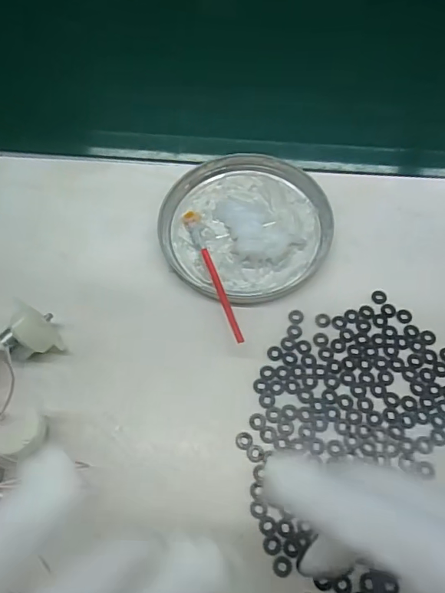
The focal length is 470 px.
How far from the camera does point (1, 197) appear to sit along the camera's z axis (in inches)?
15.29

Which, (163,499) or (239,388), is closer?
(163,499)

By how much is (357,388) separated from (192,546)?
197 millimetres

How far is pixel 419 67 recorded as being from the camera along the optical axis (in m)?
0.89

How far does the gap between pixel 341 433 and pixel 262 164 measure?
0.23m

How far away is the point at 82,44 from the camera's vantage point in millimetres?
895

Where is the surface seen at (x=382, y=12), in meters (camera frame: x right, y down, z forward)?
(0.299, -0.530, 0.881)

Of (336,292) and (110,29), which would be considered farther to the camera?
(110,29)

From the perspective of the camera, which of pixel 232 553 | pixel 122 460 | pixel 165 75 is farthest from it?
pixel 165 75

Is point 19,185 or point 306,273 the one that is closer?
point 306,273

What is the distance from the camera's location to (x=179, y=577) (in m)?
0.13

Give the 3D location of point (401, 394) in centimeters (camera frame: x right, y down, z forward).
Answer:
(11.7, 6.5, 30.2)

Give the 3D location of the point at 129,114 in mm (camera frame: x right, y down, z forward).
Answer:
(-198, -387, 1004)

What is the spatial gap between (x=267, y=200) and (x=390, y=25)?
722 mm

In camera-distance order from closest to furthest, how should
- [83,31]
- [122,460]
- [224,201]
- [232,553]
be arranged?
[232,553]
[122,460]
[224,201]
[83,31]

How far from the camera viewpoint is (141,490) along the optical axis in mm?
275

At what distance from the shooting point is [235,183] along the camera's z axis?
0.39 metres

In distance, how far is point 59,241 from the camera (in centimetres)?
36.8

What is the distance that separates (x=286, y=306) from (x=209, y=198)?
115mm

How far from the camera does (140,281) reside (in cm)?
35.2

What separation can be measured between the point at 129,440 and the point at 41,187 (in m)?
0.23

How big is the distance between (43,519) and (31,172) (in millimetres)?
329

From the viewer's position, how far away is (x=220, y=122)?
3.421ft
